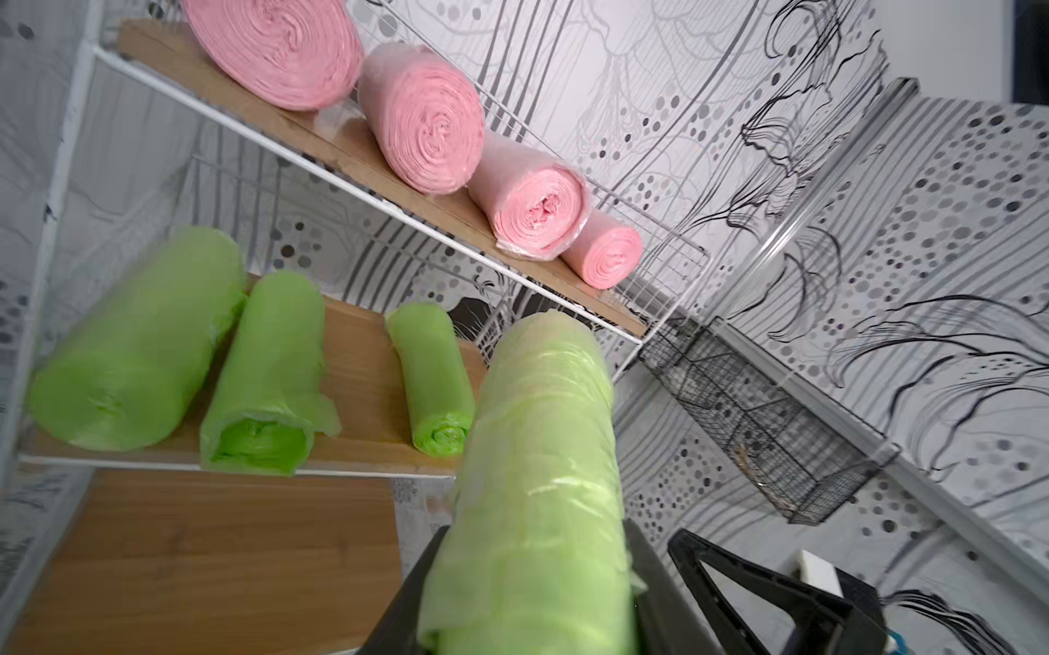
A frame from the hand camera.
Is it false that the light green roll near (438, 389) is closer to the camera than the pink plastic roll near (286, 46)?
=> Yes
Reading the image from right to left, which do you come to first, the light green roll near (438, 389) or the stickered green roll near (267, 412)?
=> The light green roll
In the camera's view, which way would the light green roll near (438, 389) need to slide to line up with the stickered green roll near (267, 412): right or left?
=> Left
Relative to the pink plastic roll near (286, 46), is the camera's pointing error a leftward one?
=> No
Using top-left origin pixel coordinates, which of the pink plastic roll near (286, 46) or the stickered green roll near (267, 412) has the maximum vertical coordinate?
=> The stickered green roll
